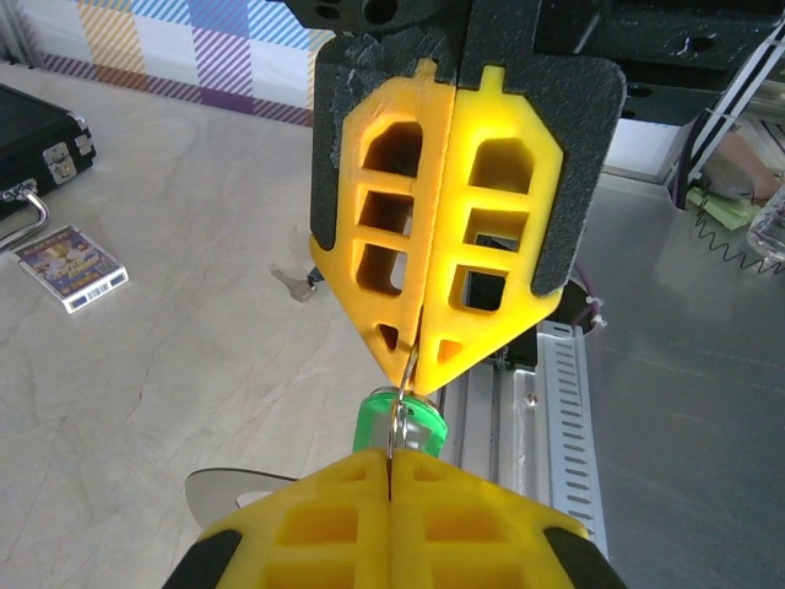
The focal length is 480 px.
Query: Is the small patterned card's width under 27 millimetres? (yes/no)
Result: no
